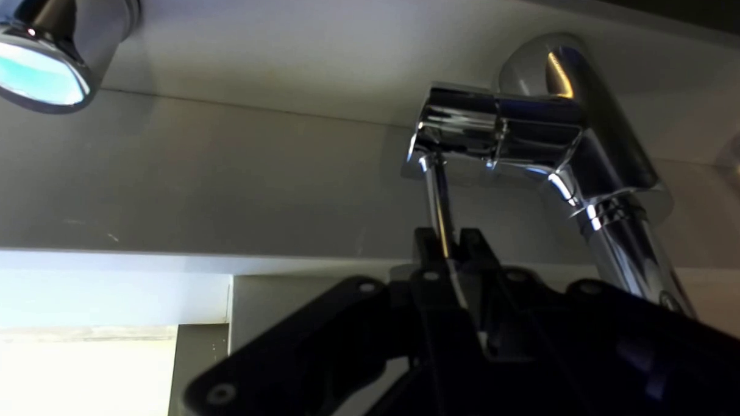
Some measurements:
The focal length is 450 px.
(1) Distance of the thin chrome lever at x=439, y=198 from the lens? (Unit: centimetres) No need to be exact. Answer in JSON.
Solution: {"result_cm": 19}
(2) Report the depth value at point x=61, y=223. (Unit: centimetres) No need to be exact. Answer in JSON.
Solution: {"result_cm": 20}
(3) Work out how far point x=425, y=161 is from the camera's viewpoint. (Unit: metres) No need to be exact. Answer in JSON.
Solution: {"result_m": 0.21}
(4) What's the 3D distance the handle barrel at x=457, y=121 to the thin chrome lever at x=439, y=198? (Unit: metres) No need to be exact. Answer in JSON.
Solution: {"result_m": 0.04}
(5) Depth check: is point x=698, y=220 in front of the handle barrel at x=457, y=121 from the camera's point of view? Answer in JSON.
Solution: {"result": false}
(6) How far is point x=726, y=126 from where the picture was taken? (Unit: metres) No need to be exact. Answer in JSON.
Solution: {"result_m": 0.34}
